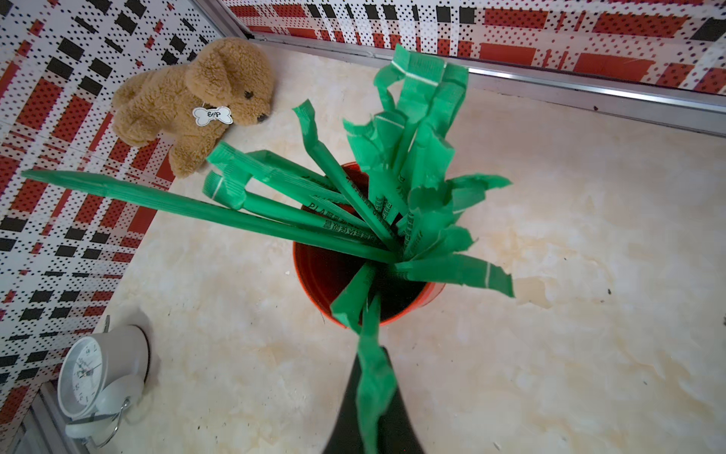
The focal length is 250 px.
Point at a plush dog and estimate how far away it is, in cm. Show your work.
Pixel: (228, 78)
Edges: (133, 146), (261, 52)
Size in pixels = sqrt((261 - 133)^2 + (146 - 52)^2) = 159 px
Actual size ≈ 22.6 cm
Depth = focal length * actual size / size in pixels = 250 * 22.6 / 159 = 35.5 cm
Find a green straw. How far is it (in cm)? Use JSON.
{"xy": [245, 223], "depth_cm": 11.8}
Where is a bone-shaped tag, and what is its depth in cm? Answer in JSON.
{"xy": [220, 114], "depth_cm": 40.2}
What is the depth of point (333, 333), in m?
0.32
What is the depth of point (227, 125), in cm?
43.8
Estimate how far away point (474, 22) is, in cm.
32.6
